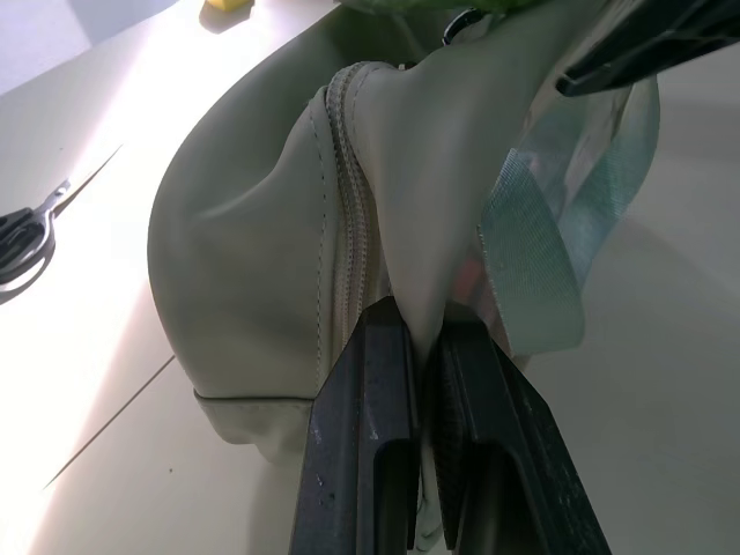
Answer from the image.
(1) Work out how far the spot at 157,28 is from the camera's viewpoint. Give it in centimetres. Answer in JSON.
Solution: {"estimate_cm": 50.7}
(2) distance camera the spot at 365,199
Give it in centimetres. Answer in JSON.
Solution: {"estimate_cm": 9.6}
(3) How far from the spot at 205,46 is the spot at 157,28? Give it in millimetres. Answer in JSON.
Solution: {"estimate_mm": 90}
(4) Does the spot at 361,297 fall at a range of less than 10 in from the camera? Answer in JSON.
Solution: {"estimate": true}
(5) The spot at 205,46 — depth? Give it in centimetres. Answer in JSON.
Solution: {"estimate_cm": 46.7}
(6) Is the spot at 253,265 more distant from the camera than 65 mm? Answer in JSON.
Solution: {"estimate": true}
